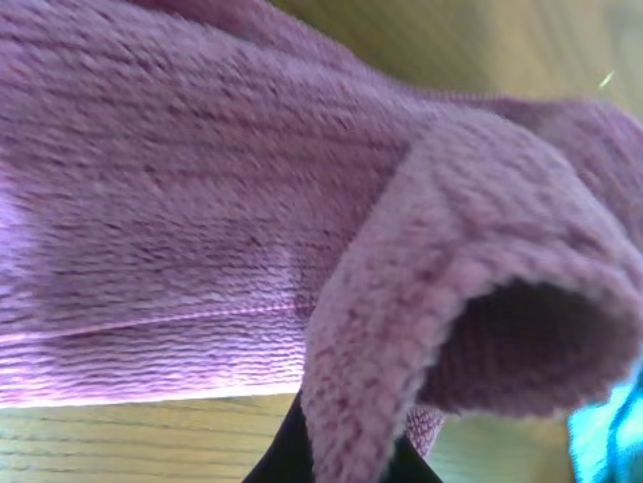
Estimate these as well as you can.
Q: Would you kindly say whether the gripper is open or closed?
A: The gripper's dark tips at the bottom edge are mostly hidden by the fabric, but they appear to be closed on it.
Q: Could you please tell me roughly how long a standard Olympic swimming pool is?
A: 50 metres
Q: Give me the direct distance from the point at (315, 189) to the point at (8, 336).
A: roughly 8.4 centimetres
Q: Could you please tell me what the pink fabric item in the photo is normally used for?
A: It looks like a towel or cloth, normally used for drying or wiping things.
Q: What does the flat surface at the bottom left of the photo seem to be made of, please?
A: Wood, or a wood-look material
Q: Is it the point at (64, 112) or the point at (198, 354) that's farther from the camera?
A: the point at (198, 354)
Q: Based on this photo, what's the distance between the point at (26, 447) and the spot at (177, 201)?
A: roughly 7.8 centimetres
